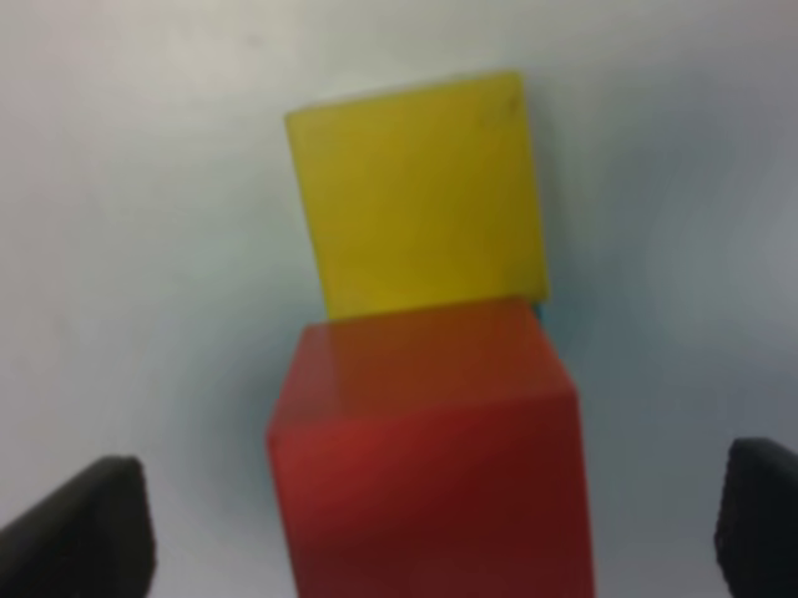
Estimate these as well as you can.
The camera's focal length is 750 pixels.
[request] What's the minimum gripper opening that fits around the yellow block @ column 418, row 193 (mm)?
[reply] 41 millimeters wide.
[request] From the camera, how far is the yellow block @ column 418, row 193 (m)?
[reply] About 0.132 meters.
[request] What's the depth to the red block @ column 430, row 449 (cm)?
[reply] Somewhere near 10.0 centimeters.
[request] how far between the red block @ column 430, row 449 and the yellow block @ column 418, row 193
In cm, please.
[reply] approx 5.0 centimeters
